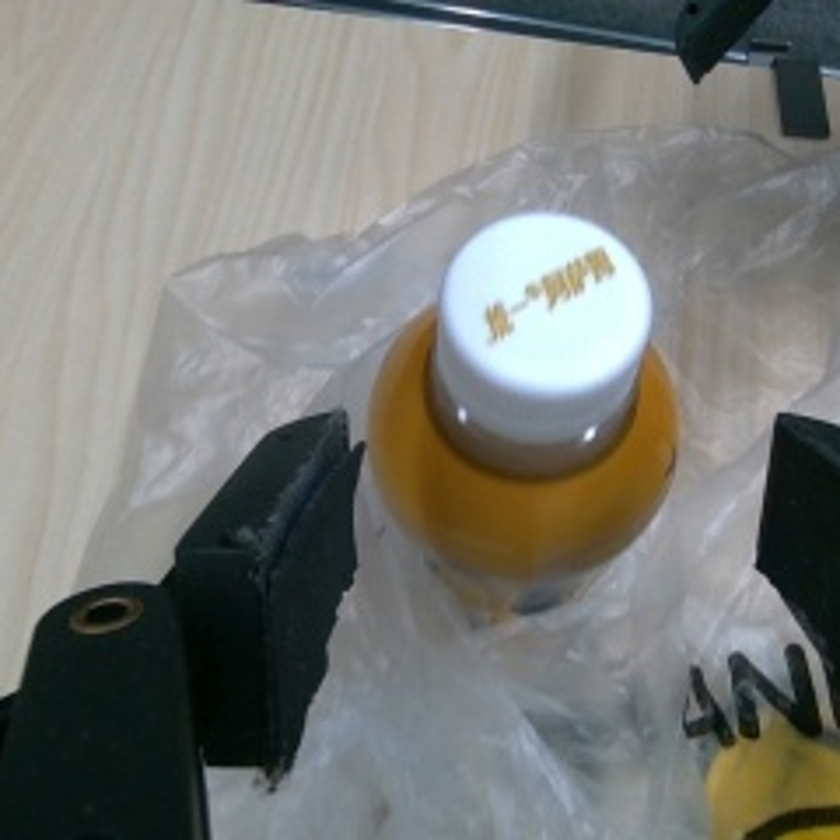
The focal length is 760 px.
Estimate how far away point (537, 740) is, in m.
0.178
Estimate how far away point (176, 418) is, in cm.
21.9
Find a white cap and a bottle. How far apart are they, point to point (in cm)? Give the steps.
White cap: at (547, 302), depth ~ 10.3 cm
Bottle: at (523, 432), depth ~ 11.0 cm
Gap in the image plane ~ 1.8 cm
Depth gap = 11.0 - 10.3 = 0.7 cm
Distance = sqrt(gap in the image plane**2 + depth gap**2) = sqrt(1.8**2 + 0.7**2) = 1.9 cm
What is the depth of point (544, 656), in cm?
19.3
